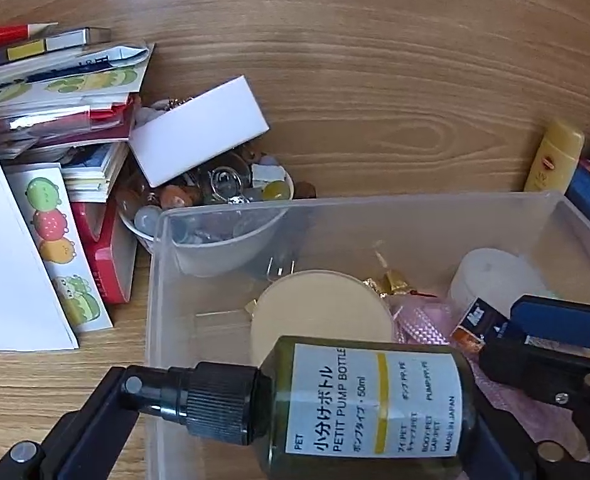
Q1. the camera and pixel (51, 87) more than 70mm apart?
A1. Yes

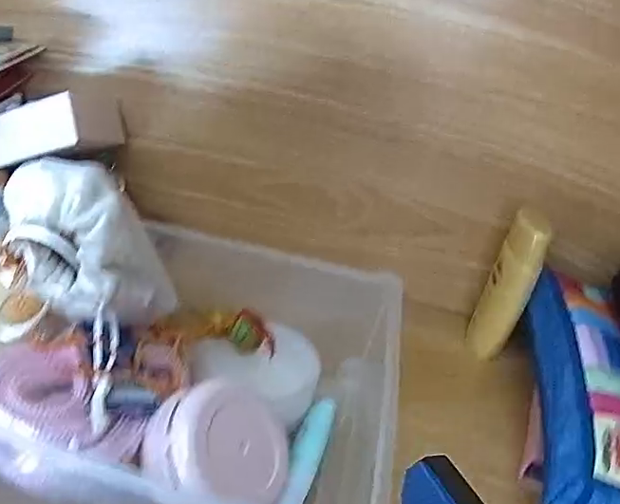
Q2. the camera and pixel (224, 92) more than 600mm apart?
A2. No

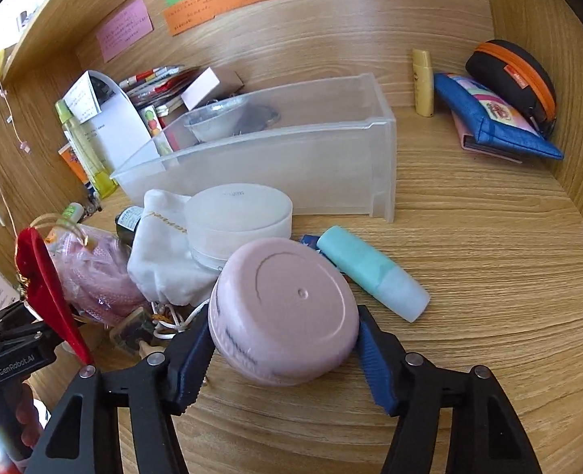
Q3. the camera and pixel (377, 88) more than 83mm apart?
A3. Yes

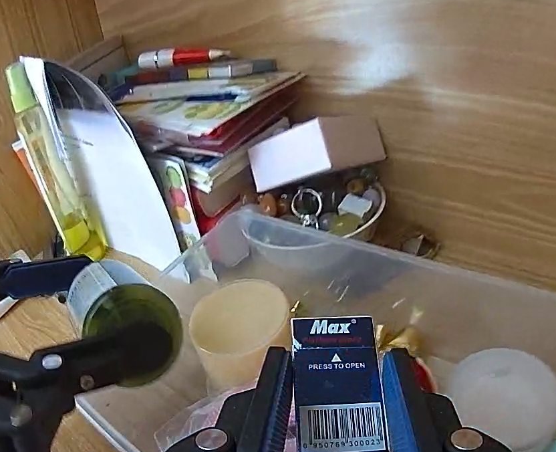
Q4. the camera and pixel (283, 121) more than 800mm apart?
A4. No

